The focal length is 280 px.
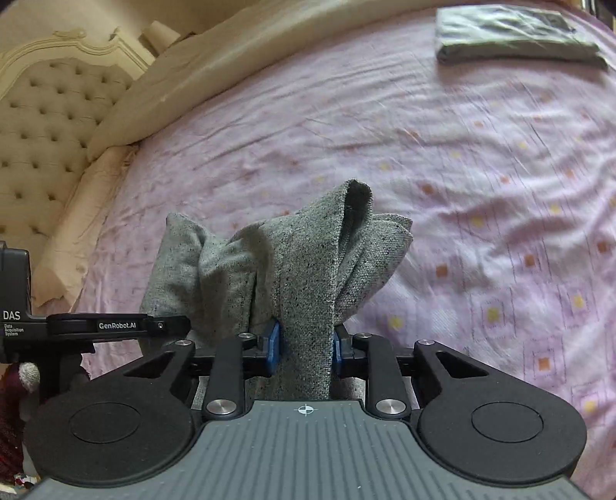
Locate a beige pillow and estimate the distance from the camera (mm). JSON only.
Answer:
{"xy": [239, 57], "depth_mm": 620}

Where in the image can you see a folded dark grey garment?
(516, 32)

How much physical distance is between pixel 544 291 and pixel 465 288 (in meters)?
0.071

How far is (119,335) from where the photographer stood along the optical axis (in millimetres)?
204

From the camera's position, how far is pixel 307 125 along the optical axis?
0.400m

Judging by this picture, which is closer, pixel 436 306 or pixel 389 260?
pixel 389 260

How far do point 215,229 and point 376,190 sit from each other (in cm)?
22.9

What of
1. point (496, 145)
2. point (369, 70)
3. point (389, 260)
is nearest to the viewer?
point (389, 260)

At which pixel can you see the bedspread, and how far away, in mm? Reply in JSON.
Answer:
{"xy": [481, 162], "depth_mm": 239}

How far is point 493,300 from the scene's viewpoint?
18.8 cm

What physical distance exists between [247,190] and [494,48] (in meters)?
0.445

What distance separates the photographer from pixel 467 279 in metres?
0.206

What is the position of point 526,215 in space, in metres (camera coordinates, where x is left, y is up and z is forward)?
(-0.193, 0.037, 0.194)

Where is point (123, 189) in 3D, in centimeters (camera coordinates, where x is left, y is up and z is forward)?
(57.9, 21.7, 75.6)

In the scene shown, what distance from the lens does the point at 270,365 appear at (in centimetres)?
9.0

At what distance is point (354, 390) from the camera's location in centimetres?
12.5

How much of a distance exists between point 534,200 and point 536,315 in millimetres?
106

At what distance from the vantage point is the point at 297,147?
1.265 feet

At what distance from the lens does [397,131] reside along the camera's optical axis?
0.311m

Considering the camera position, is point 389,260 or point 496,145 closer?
point 389,260

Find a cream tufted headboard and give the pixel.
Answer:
(46, 112)
